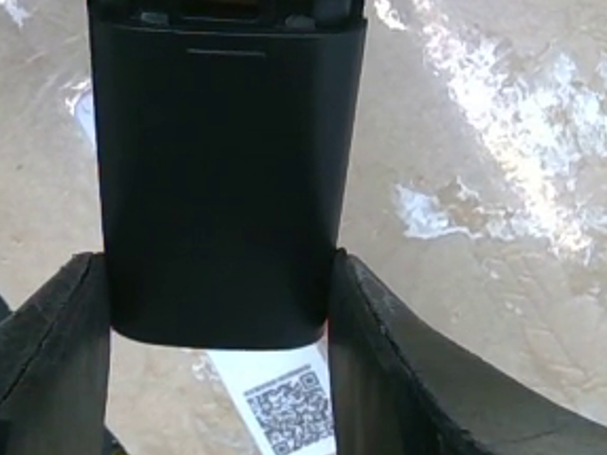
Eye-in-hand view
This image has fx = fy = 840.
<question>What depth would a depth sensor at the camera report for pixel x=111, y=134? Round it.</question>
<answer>12 centimeters</answer>
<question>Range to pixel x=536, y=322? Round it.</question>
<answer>31 centimeters</answer>
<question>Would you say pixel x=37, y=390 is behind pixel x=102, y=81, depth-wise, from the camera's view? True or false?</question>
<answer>false</answer>
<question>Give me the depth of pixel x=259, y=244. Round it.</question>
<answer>13 centimeters</answer>
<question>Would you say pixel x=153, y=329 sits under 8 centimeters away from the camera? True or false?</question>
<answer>false</answer>
